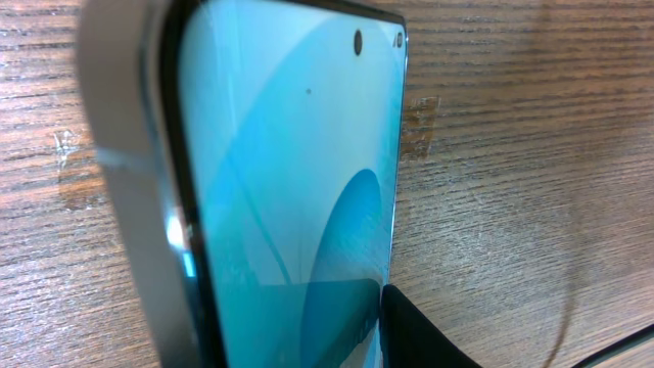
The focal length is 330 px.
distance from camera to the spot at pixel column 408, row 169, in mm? 95 mm
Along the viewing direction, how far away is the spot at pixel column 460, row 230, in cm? 11.1 cm
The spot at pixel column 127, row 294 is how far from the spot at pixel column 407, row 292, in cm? 8.5 cm
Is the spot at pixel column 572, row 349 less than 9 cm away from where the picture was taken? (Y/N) N
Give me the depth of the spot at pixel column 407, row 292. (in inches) 4.5 in
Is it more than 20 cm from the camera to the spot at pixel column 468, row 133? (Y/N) N
